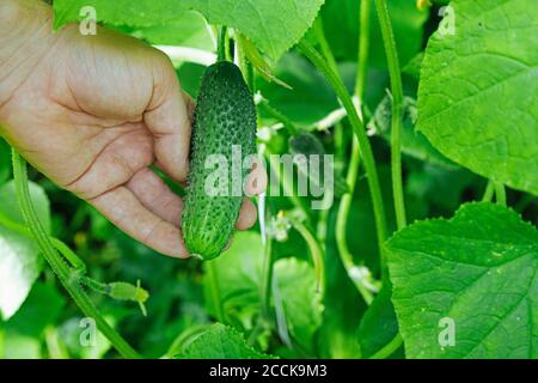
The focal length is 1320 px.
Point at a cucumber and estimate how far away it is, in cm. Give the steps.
Location: (208, 140)
Edges: (203, 257), (230, 64)
Apparent span = sqrt((230 - 203)^2 + (257 - 64)^2) = 195 px
True span: about 11.3 cm
Depth = focal length * true span / apparent span = 1320 * 11.3 / 195 = 76.5 cm
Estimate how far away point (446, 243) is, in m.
0.771
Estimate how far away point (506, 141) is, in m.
0.710
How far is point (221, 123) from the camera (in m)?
0.759
